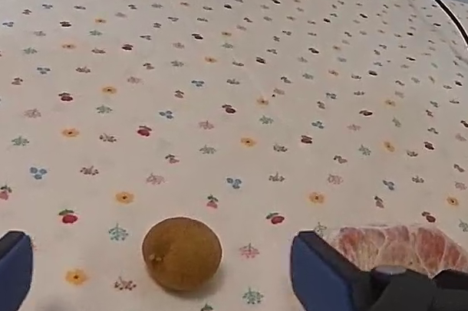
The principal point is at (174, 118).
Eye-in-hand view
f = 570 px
Input: camera frame is x right, y down, z forward. where is the pomelo segment, in metres?
Output: (0.097, 0.056, 0.218)
